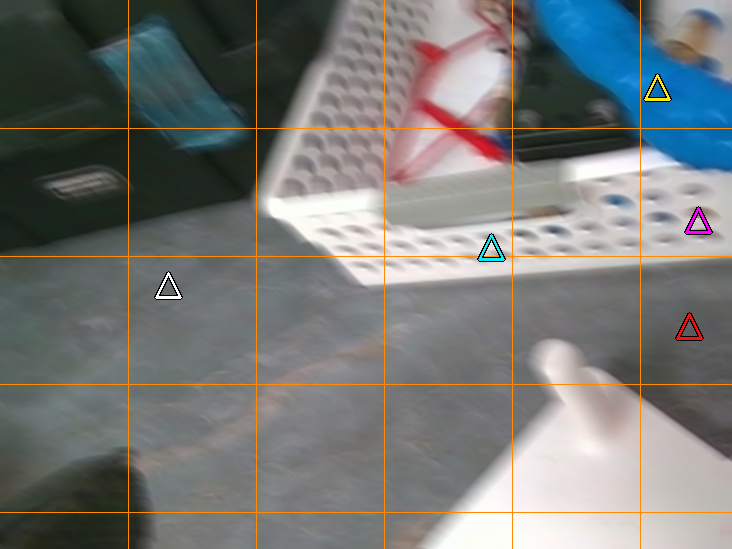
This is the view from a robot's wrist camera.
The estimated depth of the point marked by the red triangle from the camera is 11 inches.
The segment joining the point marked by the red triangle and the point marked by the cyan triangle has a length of 4 inches.
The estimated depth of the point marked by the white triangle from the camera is 18 inches.
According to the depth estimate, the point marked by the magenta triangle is 10 inches from the camera.
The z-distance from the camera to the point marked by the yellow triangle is 8 inches.
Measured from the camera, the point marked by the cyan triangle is 12 inches away.
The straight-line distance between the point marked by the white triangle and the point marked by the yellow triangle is 13 inches.
